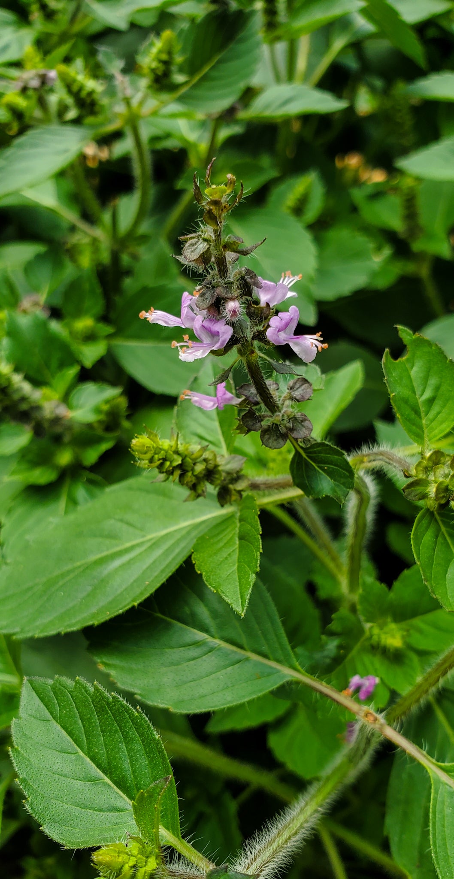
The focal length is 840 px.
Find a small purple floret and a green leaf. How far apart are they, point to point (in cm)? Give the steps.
Small purple floret: pixel (211, 400), depth ≈ 13.4 cm
Green leaf: pixel (196, 649), depth ≈ 14.5 cm
Gap across the image ≈ 4.2 cm
Depth gap = 14.5 − 13.4 = 1.1 cm
Distance = √(gap across the image² + depth gap²) = √(4.2² + 1.1²) = 4.3 cm
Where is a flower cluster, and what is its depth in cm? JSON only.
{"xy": [239, 322], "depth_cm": 11.4}
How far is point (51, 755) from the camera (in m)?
0.133
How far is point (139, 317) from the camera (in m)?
0.204
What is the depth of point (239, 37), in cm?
19.9
